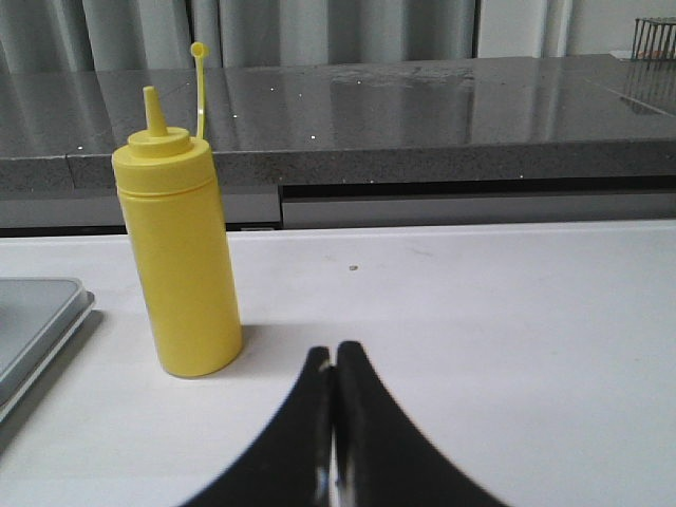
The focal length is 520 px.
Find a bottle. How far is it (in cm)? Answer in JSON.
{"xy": [181, 259], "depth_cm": 33.4}
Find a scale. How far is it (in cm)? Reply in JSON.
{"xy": [37, 318], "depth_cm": 39.3}
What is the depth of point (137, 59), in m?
1.162
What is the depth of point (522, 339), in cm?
40.7
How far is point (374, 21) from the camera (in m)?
1.120
